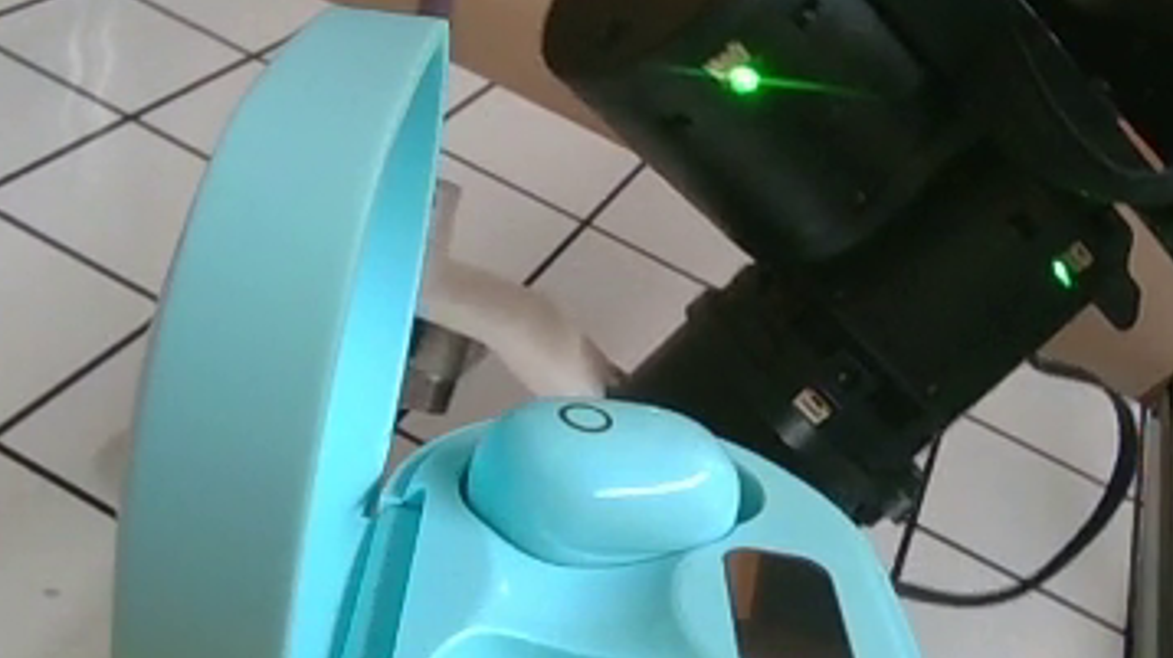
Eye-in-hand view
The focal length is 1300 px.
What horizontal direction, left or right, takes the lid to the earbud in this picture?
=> right
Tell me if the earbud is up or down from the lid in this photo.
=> down
